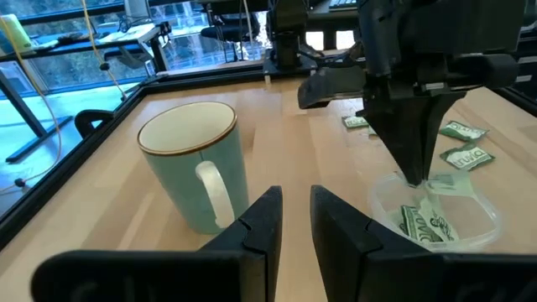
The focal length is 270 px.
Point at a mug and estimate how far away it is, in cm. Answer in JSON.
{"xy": [192, 164], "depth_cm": 22.9}
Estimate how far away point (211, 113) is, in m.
0.275
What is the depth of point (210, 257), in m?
0.035
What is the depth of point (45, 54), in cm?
174.3
